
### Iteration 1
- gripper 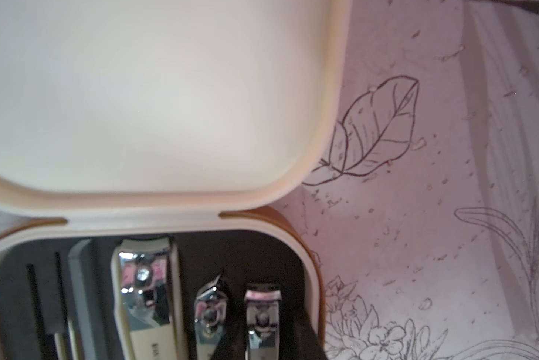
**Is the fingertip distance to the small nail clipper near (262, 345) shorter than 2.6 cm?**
yes


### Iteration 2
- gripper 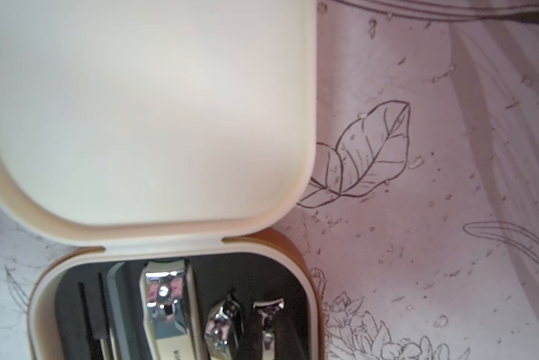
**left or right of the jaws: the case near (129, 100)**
left


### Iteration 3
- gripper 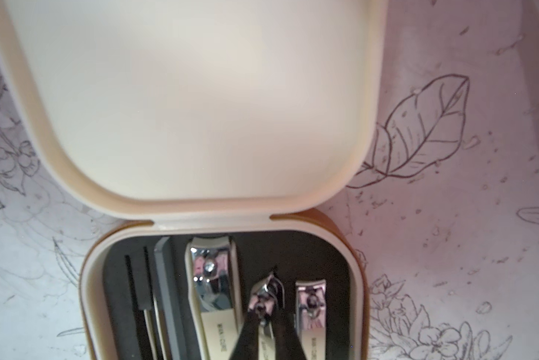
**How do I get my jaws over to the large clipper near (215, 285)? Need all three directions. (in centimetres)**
left by 2 cm, then up by 1 cm, then forward by 0 cm


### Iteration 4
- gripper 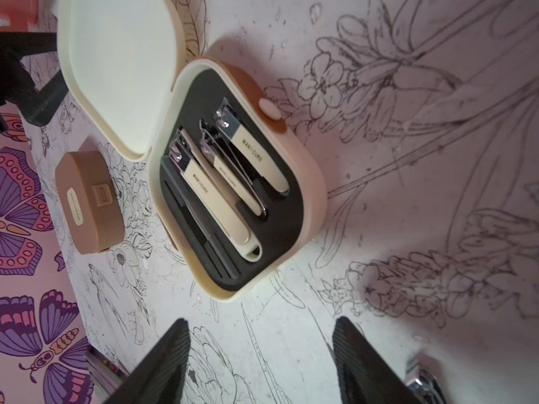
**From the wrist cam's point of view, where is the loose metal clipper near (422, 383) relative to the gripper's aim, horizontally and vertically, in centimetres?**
right by 6 cm, then down by 2 cm

